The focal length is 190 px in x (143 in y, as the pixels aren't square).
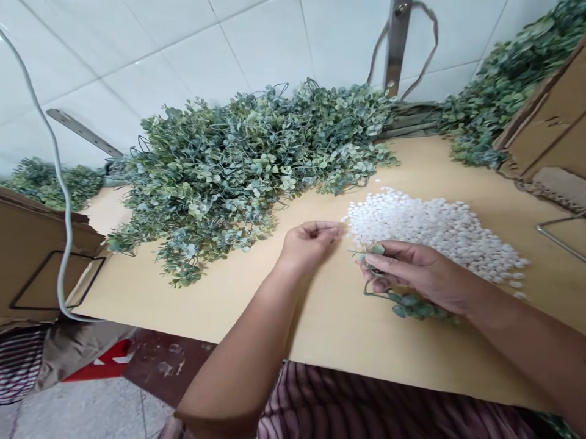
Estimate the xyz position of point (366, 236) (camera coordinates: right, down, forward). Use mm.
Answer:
(114, 35, 298)

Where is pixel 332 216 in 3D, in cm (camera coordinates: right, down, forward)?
(7.1, -0.8, 34.9)

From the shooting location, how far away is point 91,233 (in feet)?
1.629

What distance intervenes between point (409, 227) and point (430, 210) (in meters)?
0.053

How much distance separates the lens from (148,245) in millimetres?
475

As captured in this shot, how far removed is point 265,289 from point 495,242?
0.295 meters

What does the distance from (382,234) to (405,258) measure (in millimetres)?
93

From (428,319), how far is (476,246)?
135mm

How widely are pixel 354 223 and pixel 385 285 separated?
0.136 meters

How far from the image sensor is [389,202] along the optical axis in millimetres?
329

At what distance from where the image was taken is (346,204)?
360 millimetres

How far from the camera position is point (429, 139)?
1.387 ft

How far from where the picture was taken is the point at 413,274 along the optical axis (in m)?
0.172

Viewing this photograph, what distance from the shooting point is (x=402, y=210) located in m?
0.299

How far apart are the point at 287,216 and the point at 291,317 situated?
0.741ft

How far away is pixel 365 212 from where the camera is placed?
32.9 centimetres

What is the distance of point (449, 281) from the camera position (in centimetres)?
16.1

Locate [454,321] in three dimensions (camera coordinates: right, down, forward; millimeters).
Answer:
(160, 135, 194)
